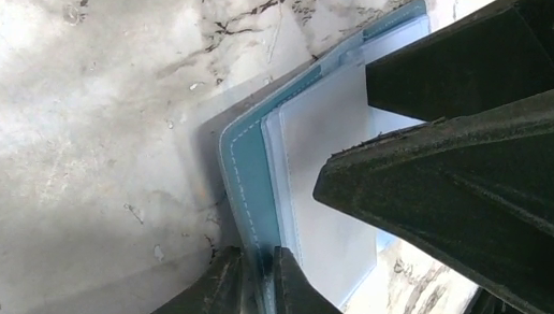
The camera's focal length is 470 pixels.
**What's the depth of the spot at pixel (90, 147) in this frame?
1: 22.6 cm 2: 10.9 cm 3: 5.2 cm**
2

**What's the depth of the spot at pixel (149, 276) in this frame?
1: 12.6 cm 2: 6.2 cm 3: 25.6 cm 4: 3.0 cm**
1

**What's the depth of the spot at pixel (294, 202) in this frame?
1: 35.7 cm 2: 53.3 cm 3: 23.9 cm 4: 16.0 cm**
4

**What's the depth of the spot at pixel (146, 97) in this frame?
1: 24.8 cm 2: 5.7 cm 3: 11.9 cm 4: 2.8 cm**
3

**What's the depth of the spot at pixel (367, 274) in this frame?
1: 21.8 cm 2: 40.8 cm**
1

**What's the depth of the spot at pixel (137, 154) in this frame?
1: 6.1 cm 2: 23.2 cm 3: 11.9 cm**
3

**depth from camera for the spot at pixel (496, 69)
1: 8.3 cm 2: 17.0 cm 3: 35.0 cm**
2

